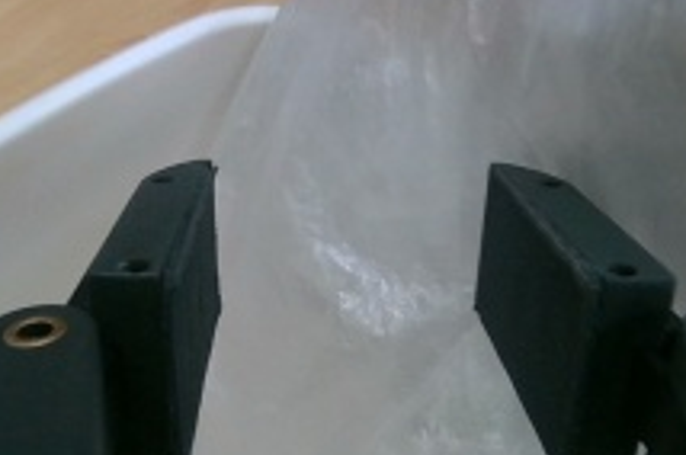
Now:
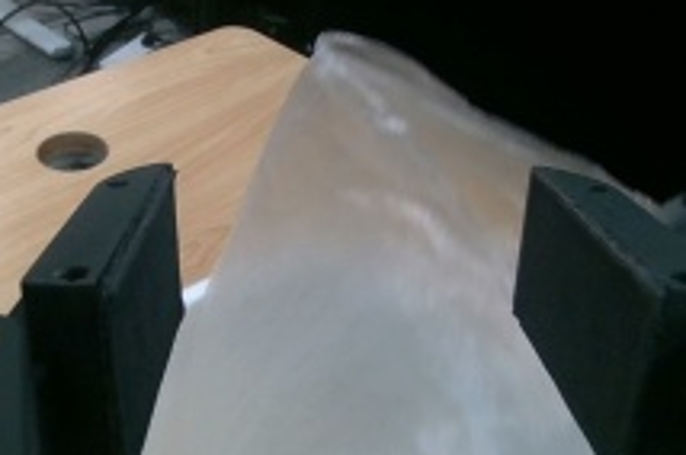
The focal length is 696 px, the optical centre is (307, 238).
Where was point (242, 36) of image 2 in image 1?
out of view
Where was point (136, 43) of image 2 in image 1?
out of view
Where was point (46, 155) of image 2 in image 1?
out of view
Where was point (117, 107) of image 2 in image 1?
out of view
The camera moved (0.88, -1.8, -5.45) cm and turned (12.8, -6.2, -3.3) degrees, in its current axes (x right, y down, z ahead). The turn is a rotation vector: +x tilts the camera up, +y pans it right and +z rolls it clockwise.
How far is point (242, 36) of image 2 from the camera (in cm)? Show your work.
Same point in image 1: out of view, so can't triangulate
Depth: about 66.6 cm
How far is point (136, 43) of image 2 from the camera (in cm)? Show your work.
Same point in image 1: out of view, so can't triangulate
Depth: about 185.5 cm
